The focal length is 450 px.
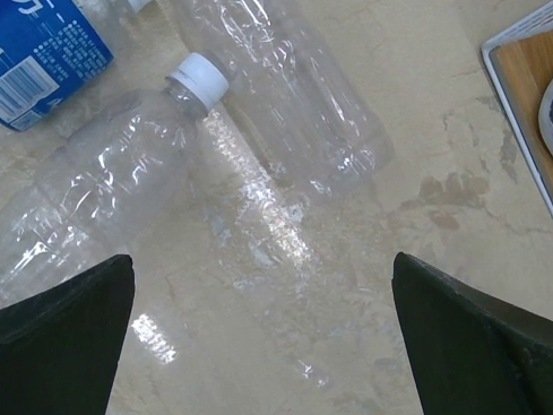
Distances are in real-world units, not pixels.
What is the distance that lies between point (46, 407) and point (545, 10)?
394 millimetres

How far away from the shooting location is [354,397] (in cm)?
34.5

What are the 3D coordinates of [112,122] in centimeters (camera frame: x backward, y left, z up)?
(-23.7, 8.8, 4.6)

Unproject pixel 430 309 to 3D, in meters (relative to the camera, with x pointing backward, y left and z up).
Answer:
(-0.115, -0.039, -0.026)

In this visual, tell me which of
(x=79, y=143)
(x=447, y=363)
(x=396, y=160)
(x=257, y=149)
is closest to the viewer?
(x=447, y=363)

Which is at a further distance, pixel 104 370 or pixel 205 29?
pixel 205 29

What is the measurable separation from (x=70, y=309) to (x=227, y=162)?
209 millimetres

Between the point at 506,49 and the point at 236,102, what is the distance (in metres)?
0.199

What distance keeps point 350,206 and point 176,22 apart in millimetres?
171

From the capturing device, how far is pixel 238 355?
0.320 m

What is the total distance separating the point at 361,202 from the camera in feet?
1.073

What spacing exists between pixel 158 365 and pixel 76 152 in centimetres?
16.2

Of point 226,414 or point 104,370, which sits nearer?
point 104,370

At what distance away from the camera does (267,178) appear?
1.016 feet

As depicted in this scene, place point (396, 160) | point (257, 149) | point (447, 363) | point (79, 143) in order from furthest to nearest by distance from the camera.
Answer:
point (396, 160) > point (257, 149) > point (79, 143) > point (447, 363)

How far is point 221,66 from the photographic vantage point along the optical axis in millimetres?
257

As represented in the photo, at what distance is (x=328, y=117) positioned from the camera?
24.4 centimetres

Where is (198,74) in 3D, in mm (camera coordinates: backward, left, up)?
(-251, 44, 76)

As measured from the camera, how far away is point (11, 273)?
23.4 centimetres

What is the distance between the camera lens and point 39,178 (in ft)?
0.778

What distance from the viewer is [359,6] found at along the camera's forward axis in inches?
12.19

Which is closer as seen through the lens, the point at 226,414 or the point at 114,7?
the point at 114,7
